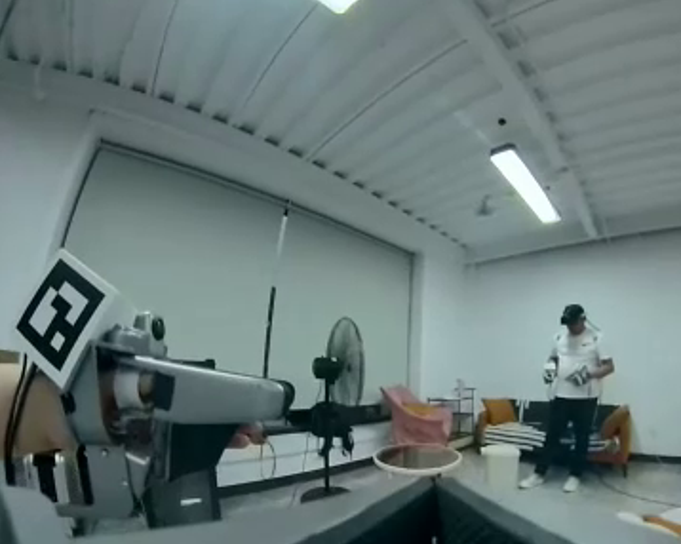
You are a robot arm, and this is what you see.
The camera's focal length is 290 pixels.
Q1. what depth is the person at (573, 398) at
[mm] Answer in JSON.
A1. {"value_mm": 1603}

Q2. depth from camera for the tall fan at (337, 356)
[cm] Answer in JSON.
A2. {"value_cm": 219.3}

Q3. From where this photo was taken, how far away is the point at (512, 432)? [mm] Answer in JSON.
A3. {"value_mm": 2395}

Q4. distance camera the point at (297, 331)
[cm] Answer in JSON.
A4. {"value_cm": 286.6}

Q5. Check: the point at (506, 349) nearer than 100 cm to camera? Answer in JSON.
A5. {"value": false}

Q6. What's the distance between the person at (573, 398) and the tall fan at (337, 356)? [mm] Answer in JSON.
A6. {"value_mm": 1961}

